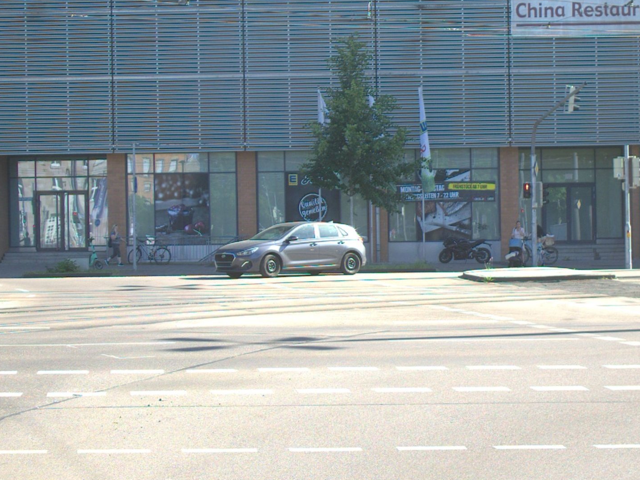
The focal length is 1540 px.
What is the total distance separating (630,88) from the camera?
6192 centimetres

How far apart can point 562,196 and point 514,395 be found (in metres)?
52.5

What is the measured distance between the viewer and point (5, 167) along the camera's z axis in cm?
6349

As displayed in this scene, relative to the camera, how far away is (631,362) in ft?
52.2

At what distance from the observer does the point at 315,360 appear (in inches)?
628

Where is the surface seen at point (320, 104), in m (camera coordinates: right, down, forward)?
(0.01, -5.48, 62.38)

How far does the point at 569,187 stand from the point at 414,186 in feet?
22.7

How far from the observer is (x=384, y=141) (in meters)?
53.9

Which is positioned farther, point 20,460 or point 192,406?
point 192,406

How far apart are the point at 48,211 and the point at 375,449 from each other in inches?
2229

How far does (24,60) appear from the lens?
206ft

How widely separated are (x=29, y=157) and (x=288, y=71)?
39.4 ft

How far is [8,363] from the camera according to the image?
51.2 ft

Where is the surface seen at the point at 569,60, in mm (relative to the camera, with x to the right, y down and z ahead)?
(10065, -7201, 62099)

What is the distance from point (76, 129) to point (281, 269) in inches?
989

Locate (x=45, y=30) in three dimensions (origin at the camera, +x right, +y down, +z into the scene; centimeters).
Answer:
(-1121, -848, 6278)

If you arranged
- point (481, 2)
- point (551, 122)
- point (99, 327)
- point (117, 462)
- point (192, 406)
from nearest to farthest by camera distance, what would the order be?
point (117, 462) → point (192, 406) → point (99, 327) → point (551, 122) → point (481, 2)

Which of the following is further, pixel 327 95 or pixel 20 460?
pixel 327 95

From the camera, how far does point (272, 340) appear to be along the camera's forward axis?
1833 cm

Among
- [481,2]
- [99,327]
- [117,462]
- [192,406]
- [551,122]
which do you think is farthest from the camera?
[481,2]

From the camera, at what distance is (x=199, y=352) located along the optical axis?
16.8 meters

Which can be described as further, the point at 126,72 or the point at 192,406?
the point at 126,72

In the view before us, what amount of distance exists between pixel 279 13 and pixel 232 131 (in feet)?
16.8
